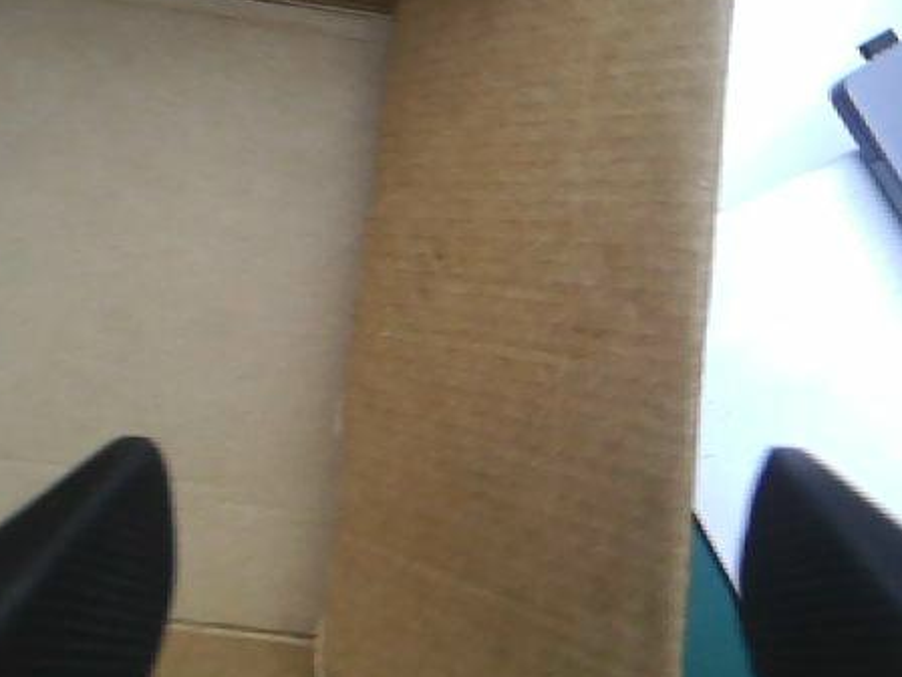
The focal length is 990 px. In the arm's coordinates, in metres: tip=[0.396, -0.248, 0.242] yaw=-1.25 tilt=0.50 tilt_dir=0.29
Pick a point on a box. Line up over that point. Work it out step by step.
Box: at (131, 57)
Spot straight below the gripper: (438, 440)
Error right in the image ≈ -0.095 m
Error up in the image ≈ 0.112 m
Image right, in the arm's axes = (cos(yaw), sin(yaw)) = (cos(-1.25), sin(-1.25)) = (0.315, -0.949)
Image up, in the arm's axes = (-sin(yaw), cos(yaw)) = (0.949, 0.315)
Move = error right × image right + error up × image up = -0.095 × (0.315, -0.949) + 0.112 × (0.949, 0.315) = (0.076, 0.125) m
Target = tip + move = (0.396, -0.248) + (0.076, 0.125) = (0.472, -0.123) m
Distance to move = √(0.076² + 0.125²) = 0.146 m
Lined up already (within 0.02 m)? 0.146 ≥ 0.02, so no
